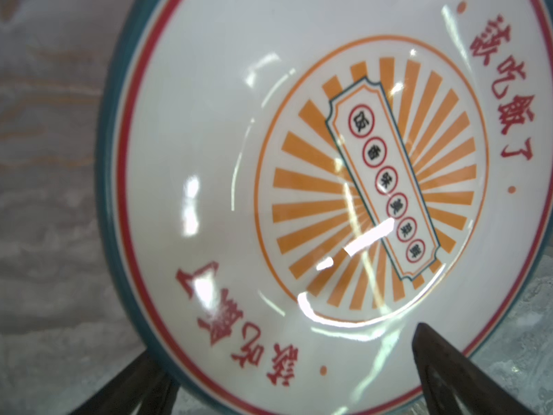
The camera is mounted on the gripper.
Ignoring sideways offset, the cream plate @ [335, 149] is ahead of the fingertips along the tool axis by 3 cm.
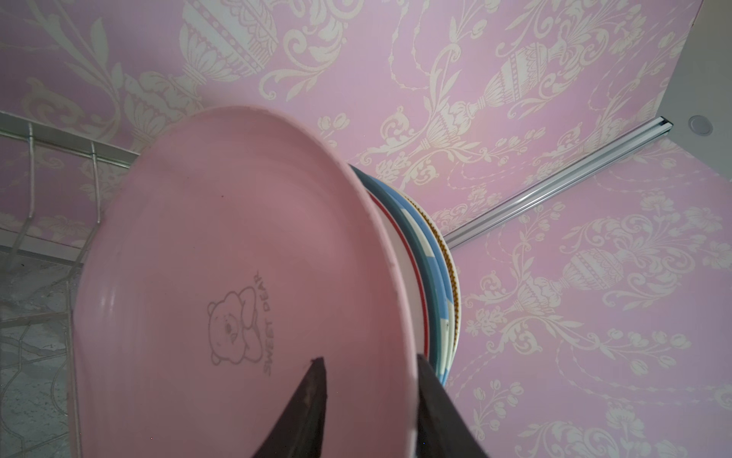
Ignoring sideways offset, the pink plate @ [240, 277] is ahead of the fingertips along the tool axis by 5 cm.
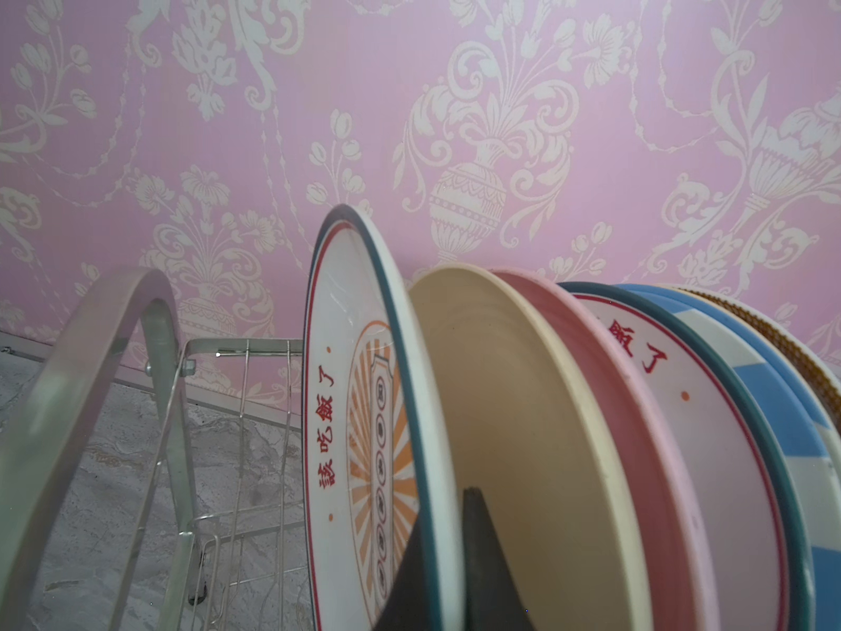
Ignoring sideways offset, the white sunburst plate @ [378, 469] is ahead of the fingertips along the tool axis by 4 cm.
